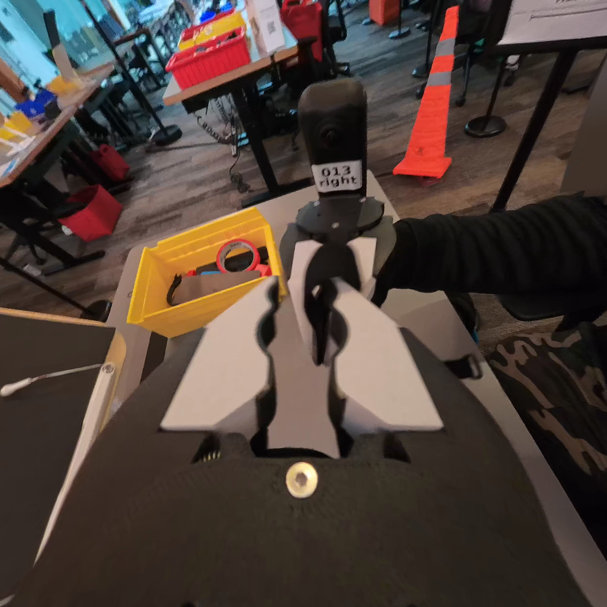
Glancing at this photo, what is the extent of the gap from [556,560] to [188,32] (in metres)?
2.62

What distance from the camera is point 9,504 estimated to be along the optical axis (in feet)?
0.79

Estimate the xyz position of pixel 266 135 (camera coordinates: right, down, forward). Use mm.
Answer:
(-364, -1677, 2536)

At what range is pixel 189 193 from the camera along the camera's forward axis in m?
2.35

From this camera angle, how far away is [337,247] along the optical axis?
135 mm

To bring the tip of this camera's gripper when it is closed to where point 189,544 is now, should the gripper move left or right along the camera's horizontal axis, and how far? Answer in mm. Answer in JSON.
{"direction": "left", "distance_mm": 19}

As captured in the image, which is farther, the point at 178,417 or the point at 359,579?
the point at 178,417

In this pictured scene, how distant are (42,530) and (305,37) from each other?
251.0cm

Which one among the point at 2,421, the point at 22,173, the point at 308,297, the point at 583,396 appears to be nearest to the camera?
the point at 308,297

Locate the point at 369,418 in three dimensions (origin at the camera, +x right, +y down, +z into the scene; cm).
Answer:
(1.7, 2.9, 6.5)

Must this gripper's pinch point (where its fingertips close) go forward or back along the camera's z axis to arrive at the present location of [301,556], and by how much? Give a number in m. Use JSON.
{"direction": "back", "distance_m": 0.111}

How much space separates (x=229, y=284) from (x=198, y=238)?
0.16 meters

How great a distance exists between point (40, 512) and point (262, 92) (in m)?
4.11

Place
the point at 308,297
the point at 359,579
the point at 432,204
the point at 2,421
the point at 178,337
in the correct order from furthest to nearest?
the point at 432,204
the point at 178,337
the point at 2,421
the point at 308,297
the point at 359,579

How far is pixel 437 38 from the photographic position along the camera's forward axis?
2767 millimetres

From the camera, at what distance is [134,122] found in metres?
3.44

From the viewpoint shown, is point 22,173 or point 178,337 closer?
point 178,337

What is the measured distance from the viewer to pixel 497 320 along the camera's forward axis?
1.09 m

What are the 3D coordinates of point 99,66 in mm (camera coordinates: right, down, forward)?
(-2387, -2775, 2978)

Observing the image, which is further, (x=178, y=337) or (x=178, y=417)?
(x=178, y=337)

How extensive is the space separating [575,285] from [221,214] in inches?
82.75

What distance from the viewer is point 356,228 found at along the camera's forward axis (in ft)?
0.64

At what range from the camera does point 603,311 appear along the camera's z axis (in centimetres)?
42.3

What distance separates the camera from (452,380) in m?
0.07

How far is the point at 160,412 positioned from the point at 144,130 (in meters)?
4.65

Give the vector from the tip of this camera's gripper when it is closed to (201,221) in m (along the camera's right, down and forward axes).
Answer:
(-0.816, -0.643, 1.893)

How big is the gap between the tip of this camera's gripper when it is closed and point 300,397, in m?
0.32
